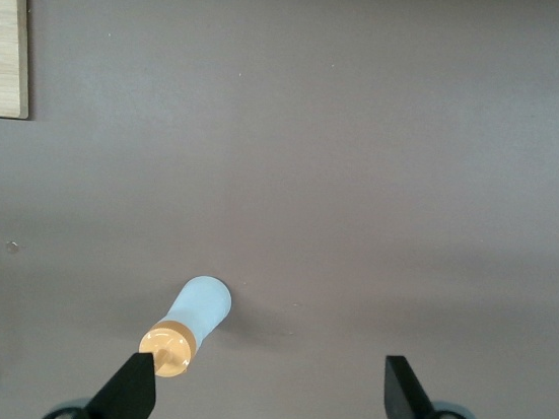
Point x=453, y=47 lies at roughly 47.6 cm from the camera.
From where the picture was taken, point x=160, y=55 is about 50.9 cm away.
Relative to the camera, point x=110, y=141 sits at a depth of 52.9 cm.
